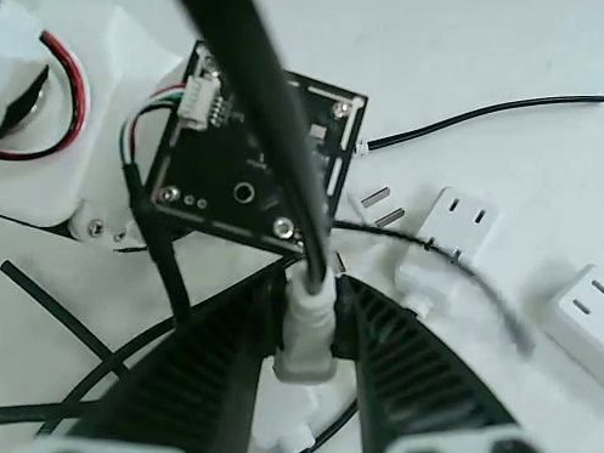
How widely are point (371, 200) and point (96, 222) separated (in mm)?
139

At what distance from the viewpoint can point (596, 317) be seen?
0.21 meters

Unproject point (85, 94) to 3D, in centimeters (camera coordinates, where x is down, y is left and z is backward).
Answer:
(-3.4, 5.6, -14.4)

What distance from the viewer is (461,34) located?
0.31 m

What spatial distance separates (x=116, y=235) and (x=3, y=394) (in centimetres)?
11.4

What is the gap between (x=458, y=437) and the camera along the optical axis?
0.260 feet

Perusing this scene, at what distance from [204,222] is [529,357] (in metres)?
0.15

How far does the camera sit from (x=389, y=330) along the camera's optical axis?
0.353 ft

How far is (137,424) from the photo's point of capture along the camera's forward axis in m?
0.08

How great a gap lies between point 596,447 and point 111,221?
18.8 cm

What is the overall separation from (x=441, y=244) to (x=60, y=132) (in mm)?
153

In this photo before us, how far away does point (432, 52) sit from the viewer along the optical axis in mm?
306

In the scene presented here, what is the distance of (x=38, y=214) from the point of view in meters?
0.15

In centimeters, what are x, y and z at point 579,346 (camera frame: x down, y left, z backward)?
(4.6, -10.7, -21.4)

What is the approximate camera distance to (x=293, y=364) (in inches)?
5.04

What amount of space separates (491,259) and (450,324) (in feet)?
0.12

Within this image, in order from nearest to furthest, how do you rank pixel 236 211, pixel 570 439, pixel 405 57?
pixel 236 211 < pixel 570 439 < pixel 405 57

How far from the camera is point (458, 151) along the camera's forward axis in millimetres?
273

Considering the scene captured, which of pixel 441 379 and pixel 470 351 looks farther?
pixel 470 351

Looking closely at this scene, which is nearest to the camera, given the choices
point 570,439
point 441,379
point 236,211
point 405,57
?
point 441,379

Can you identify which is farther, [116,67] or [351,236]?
[351,236]

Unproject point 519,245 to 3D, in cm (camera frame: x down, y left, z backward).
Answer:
(0.9, -9.7, -24.6)

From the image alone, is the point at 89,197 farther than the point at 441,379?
Yes
